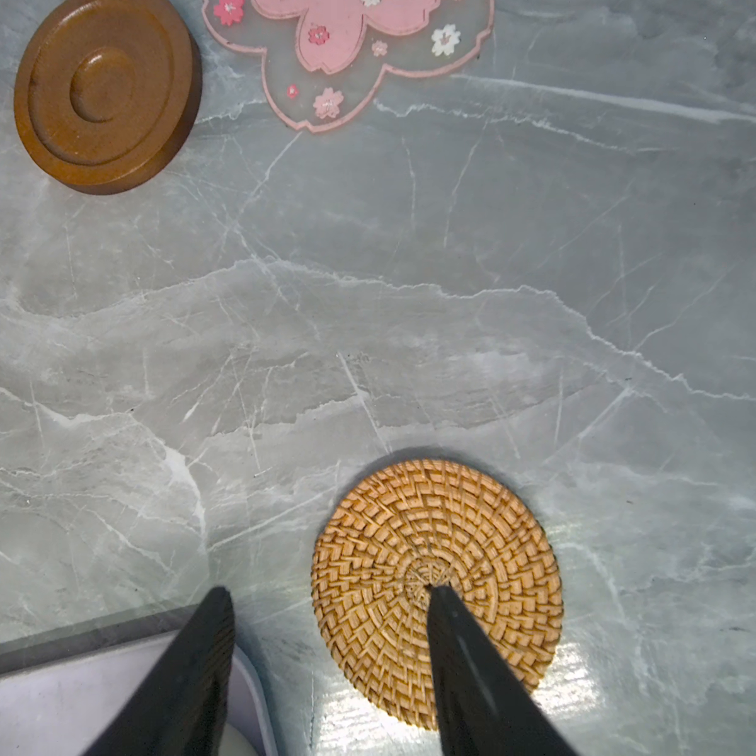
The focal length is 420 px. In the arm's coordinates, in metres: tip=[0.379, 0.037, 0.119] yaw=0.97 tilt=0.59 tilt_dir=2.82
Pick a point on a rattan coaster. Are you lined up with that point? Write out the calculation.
Rattan coaster: pixel (429, 523)
Spot straight below the gripper: (374, 510)
Error right in the picture ≈ 0.025 m
Error up in the picture ≈ -0.005 m
Picture right, in the arm's axes = (cos(yaw), sin(yaw)) = (cos(0.97), sin(0.97)) = (0.565, 0.825)
Picture up, in the arm's axes = (-sin(yaw), cos(yaw)) = (-0.825, 0.565)
Move = error right · picture right + error up · picture up = 0.025 · (0.565, 0.825) + (-0.005) · (-0.825, 0.565) = (0.018, 0.018) m
Goal = tip + move = (0.379, 0.037) + (0.018, 0.018) = (0.397, 0.055) m
Length of the move = √(0.018² + 0.018²) = 0.025 m
Lined up (within 0.02 m)? 0.025 ≥ 0.02, so no
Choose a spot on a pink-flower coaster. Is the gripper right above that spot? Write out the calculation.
Pink-flower coaster: pixel (329, 45)
Spot straight below the gripper: (374, 510)
Error right in the picture ≈ -0.023 m
Error up in the picture ≈ 0.219 m
Picture right, in the arm's axes = (cos(yaw), sin(yaw)) = (cos(0.97), sin(0.97)) = (0.565, 0.825)
Picture up, in the arm's axes = (-sin(yaw), cos(yaw)) = (-0.825, 0.565)
Move = error right · picture right + error up · picture up = -0.023 · (0.565, 0.825) + 0.219 · (-0.825, 0.565) = (-0.194, 0.105) m
Goal = tip + move = (0.379, 0.037) + (-0.194, 0.105) = (0.185, 0.142) m
Length of the move = √((-0.194)² + 0.105²) = 0.221 m
Lined up (within 0.02 m)? 0.221 ≥ 0.02, so no
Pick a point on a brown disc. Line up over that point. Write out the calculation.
Brown disc: pixel (106, 101)
Spot straight below the gripper: (374, 510)
Error right in the picture ≈ -0.149 m
Error up in the picture ≈ 0.202 m
Picture right, in the arm's axes = (cos(yaw), sin(yaw)) = (cos(0.97), sin(0.97)) = (0.565, 0.825)
Picture up, in the arm's axes = (-sin(yaw), cos(yaw)) = (-0.825, 0.565)
Move = error right · picture right + error up · picture up = -0.149 · (0.565, 0.825) + 0.202 · (-0.825, 0.565) = (-0.251, -0.009) m
Goal = tip + move = (0.379, 0.037) + (-0.251, -0.009) = (0.128, 0.028) m
Length of the move = √((-0.251)² + (-0.009)²) = 0.251 m
Lined up before moving (within 0.02 m)? 0.251 ≥ 0.02, so no
